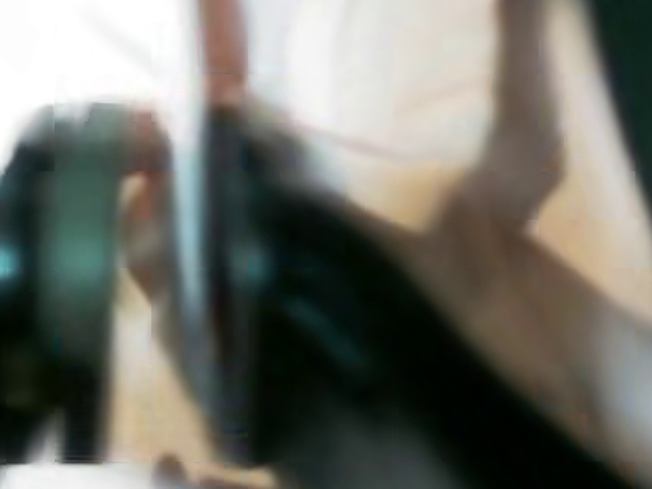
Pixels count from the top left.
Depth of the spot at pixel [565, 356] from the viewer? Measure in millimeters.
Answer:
131 millimeters
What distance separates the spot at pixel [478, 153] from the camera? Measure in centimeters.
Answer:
12.5 centimeters
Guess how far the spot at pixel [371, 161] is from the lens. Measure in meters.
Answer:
0.130 meters
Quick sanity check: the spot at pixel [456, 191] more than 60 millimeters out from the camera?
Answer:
yes
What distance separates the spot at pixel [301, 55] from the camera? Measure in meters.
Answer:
0.129 meters
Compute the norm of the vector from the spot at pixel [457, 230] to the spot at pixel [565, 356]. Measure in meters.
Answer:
0.024 meters
